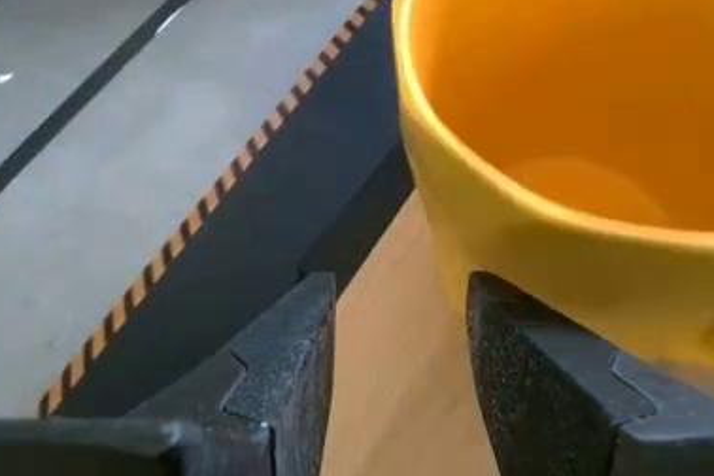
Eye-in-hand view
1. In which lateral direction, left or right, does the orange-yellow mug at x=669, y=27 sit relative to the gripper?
right
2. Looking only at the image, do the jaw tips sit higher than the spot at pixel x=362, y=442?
yes
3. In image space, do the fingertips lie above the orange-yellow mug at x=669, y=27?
no
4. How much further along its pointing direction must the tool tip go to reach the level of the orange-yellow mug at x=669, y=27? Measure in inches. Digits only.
1.7
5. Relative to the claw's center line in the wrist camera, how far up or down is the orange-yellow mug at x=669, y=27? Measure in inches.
up: 1.7
